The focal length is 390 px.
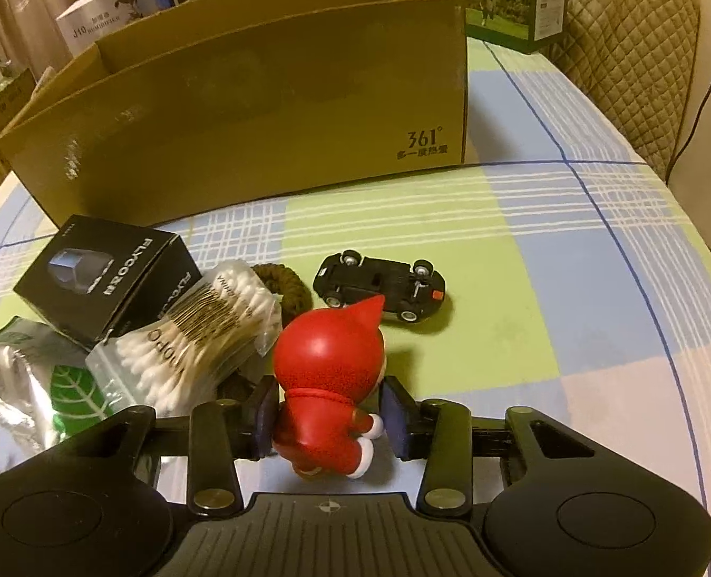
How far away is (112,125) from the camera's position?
0.662 ft

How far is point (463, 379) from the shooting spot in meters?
0.18

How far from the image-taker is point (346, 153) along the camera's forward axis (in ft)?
0.84

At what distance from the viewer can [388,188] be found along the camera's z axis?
0.27m

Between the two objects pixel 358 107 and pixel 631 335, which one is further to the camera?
pixel 358 107

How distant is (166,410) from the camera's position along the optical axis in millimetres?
145

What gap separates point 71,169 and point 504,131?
344mm

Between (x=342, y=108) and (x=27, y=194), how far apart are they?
43.9cm

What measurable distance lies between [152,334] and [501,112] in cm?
33.3

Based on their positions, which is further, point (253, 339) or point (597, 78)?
point (597, 78)

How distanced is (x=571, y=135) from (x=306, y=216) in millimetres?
243

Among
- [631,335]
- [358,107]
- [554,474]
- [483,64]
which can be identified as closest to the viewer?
[554,474]

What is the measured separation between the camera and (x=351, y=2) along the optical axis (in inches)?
13.03

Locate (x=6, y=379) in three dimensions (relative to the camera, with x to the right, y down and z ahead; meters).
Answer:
(-0.211, 0.056, 0.165)

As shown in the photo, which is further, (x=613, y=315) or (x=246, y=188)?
(x=246, y=188)

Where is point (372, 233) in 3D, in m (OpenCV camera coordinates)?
(0.011, -0.035, 0.248)

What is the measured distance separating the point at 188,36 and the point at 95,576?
451 millimetres

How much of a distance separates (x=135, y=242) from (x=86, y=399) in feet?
0.32

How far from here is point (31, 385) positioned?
0.15 m

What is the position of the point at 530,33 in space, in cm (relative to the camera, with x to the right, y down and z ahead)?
(22.2, -31.3, 37.8)

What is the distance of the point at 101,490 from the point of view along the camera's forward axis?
5.0 cm

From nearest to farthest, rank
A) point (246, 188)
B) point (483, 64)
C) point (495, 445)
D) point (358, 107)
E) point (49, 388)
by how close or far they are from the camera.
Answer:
point (495, 445) < point (49, 388) < point (358, 107) < point (246, 188) < point (483, 64)

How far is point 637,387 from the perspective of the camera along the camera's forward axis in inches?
6.39
